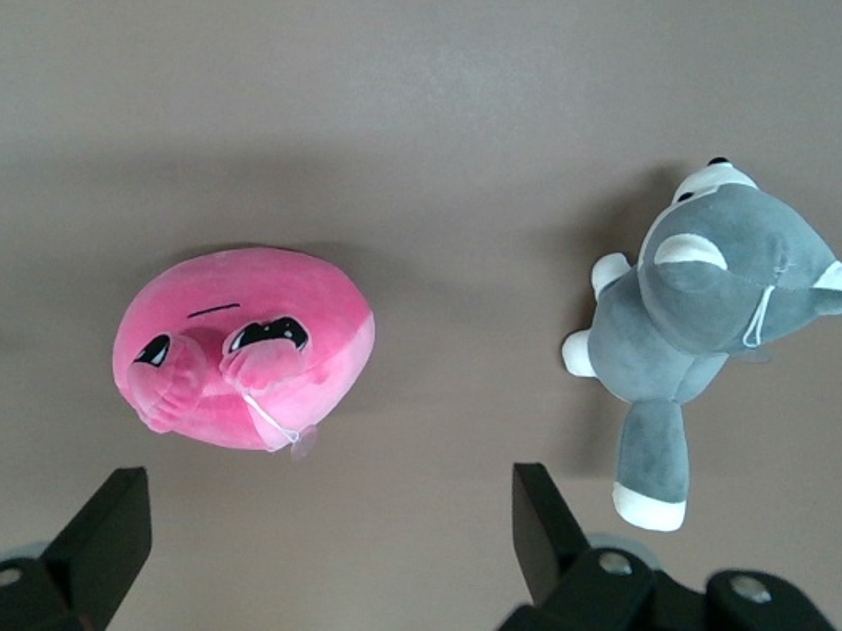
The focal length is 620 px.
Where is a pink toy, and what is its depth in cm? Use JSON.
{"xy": [243, 344], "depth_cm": 34.7}
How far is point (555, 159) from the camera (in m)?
0.508
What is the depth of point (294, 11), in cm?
47.8
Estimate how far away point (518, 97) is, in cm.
49.6
